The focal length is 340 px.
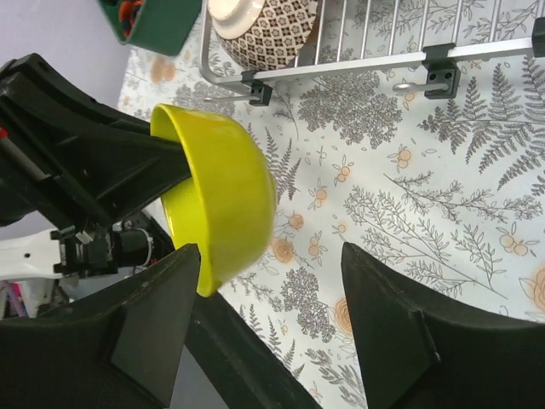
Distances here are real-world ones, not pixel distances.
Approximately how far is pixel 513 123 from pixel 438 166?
6.0 cm

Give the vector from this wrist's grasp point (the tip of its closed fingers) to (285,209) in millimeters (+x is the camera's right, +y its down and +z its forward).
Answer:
(16, -18, 239)

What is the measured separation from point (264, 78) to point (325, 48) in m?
0.08

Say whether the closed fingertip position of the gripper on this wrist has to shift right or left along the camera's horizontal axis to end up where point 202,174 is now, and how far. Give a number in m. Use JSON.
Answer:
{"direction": "left", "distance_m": 0.030}

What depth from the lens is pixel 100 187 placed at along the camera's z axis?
21.1cm

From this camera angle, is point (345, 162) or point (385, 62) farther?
point (345, 162)

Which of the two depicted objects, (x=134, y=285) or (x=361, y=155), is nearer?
(x=134, y=285)

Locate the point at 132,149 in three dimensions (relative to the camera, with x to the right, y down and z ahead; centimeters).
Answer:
(-8.7, -3.6, 20.6)

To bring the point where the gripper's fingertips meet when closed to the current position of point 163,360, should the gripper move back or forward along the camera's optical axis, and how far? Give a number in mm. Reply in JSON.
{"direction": "back", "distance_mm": 48}

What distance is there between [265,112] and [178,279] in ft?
1.08

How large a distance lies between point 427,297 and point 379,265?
28 millimetres

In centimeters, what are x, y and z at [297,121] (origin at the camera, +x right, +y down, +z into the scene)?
(2.8, -9.8, 37.8)

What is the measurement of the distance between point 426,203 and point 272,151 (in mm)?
186

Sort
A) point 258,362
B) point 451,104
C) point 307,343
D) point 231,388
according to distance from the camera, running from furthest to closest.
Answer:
point 231,388 > point 258,362 > point 307,343 > point 451,104

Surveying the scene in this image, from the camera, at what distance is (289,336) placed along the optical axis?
38.4 cm

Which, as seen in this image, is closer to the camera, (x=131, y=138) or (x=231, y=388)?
(x=131, y=138)

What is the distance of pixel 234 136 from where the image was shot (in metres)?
0.17

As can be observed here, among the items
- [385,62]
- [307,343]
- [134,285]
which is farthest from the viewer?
[307,343]

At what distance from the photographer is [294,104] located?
1.253 feet

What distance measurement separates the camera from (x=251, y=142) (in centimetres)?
17.8

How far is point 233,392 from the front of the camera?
443mm

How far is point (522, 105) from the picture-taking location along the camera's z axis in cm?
24.4

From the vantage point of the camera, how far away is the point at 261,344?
1.353ft

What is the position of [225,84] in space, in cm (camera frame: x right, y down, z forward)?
(-5.2, -13.4, 36.4)

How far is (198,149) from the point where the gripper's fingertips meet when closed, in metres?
0.06

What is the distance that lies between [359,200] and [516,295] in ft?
0.48

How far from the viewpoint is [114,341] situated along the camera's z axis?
0.231 feet
